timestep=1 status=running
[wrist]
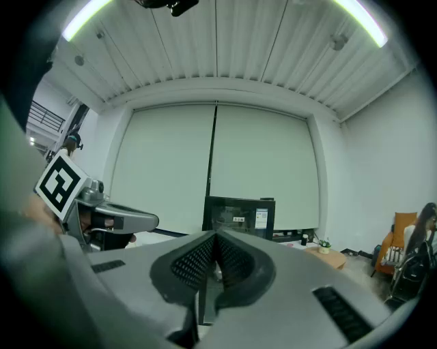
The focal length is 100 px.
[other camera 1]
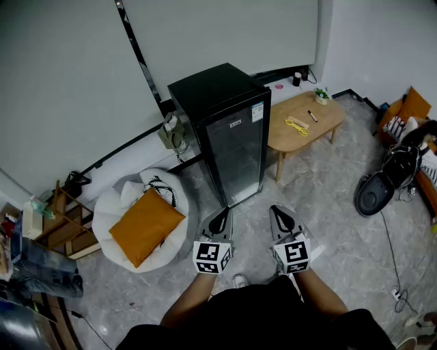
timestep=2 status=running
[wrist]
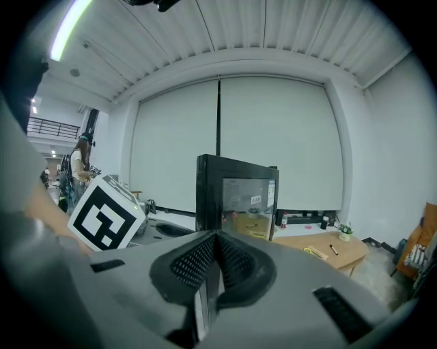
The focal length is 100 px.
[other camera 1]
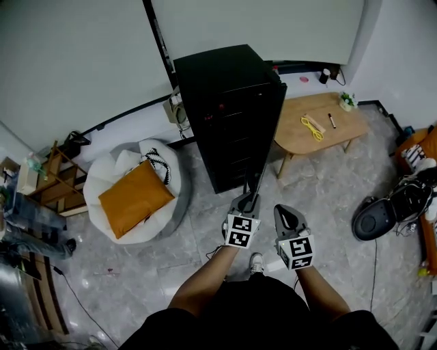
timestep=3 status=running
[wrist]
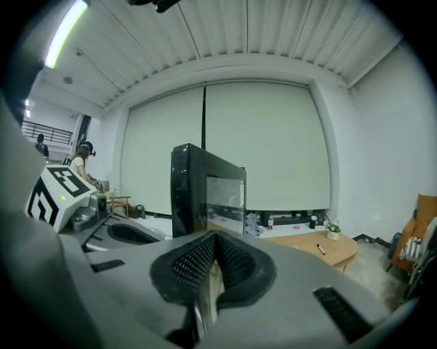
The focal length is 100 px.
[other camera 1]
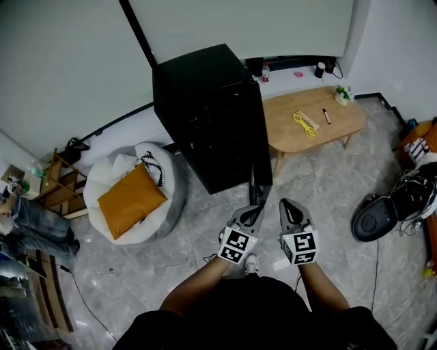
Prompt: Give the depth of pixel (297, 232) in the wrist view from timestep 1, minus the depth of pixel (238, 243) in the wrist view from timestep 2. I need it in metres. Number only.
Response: 1.39

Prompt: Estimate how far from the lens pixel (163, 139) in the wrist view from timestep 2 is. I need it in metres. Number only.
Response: 1.43

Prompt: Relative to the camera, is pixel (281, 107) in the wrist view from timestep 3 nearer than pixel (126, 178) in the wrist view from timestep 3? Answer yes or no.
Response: yes

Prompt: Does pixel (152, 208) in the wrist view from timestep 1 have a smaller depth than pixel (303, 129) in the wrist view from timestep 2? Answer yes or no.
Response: no

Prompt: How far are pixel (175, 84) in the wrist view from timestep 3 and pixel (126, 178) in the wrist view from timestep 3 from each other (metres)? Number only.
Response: 1.83

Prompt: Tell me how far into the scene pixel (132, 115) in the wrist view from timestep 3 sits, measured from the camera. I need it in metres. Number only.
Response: 1.51

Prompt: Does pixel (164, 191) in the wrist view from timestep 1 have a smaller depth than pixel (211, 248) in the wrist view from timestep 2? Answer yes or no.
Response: no

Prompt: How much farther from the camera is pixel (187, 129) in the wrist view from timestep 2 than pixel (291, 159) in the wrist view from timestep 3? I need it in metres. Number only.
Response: 0.20

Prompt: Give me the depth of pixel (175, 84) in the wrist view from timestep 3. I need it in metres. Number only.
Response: 1.27

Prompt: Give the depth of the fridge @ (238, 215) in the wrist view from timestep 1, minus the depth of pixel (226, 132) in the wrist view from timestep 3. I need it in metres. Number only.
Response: -0.79

